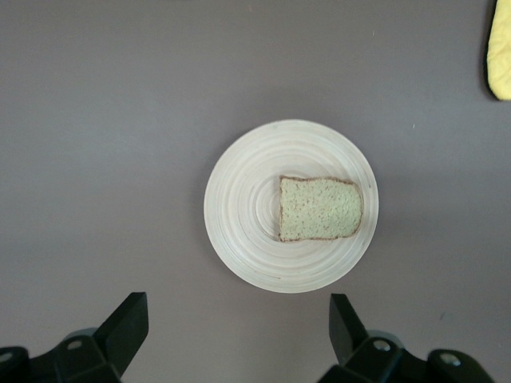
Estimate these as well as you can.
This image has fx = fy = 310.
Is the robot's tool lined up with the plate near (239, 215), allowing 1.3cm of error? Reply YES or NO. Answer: NO.
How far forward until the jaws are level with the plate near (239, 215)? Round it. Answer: Around 39cm.
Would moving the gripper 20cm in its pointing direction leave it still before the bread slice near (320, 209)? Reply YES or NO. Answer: YES.
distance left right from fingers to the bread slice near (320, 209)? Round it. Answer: Right 12cm.
